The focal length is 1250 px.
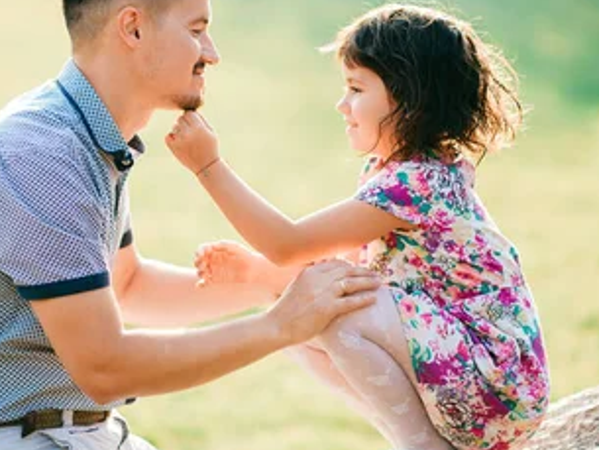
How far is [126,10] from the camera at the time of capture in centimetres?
349

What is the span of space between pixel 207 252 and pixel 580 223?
293 inches

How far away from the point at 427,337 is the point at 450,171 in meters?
0.52

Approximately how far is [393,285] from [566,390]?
13.7 ft

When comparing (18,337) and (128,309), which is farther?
(128,309)

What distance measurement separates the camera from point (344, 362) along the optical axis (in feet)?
11.3

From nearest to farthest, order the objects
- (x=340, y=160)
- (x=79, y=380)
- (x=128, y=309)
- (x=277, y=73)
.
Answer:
1. (x=79, y=380)
2. (x=128, y=309)
3. (x=340, y=160)
4. (x=277, y=73)

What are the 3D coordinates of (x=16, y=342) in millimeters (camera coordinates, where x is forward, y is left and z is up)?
(3320, 762, -319)

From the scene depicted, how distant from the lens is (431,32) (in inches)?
145

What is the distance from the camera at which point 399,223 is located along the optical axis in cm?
363

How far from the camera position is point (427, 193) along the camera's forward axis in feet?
11.8

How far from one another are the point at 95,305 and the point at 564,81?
1277 centimetres

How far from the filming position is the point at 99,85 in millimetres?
3548

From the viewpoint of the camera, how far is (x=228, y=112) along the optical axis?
13.8 metres

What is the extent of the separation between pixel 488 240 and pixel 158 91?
3.43 ft

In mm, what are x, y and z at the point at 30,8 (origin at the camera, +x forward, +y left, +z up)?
(18315, 4018, 3233)

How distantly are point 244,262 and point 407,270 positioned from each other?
22.8 inches

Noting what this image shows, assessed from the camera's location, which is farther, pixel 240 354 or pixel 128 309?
pixel 128 309

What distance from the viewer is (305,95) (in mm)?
14657

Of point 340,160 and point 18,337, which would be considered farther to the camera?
point 340,160

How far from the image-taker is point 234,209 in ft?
11.8

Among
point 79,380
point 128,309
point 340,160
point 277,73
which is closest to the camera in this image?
point 79,380

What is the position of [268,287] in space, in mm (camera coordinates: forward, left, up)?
(4015, 102, -202)
